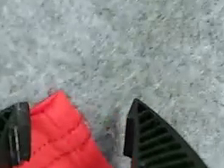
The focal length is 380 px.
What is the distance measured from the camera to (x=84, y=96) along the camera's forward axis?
0.128 metres

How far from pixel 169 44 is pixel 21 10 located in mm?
54

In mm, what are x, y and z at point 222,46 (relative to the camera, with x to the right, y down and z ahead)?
(39, -14, 150)

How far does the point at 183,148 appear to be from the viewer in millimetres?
108

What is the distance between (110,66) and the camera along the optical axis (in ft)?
0.425

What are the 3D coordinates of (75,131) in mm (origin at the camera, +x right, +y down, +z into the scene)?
(-12, 15, 125)

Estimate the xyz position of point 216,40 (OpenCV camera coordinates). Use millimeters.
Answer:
(37, -16, 147)

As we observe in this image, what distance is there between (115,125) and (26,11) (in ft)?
0.167

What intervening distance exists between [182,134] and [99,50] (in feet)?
0.159

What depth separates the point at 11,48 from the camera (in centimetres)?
11.2

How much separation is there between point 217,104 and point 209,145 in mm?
16

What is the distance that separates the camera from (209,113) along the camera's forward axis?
0.155 metres

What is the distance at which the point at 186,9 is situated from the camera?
0.451 ft

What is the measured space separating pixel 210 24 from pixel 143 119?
0.046m

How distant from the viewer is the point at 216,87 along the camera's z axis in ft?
0.503

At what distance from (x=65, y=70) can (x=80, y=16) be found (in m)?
0.018

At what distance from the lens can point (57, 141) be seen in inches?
4.84

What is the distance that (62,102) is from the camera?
0.402 ft
